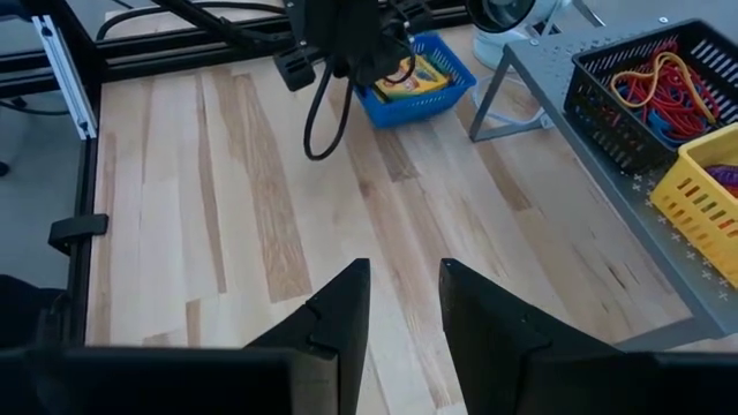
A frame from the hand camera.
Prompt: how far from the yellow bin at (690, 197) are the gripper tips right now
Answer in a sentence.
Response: The yellow bin at (690, 197) is located 273 millimeters from the end effector's fingertips.

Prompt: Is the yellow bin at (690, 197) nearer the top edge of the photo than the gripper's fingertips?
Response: Yes.

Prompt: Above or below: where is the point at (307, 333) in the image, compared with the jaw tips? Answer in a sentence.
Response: The point at (307, 333) appears below the jaw tips in the image.

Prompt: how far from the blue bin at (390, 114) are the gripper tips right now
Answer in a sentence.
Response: The blue bin at (390, 114) is located 418 millimeters from the end effector's fingertips.

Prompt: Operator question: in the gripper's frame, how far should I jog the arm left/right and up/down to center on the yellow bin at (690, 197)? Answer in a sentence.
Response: The in-plane displacement from the gripper axis to the yellow bin at (690, 197) amounts to 221 millimeters to the right and 30 millimeters down.

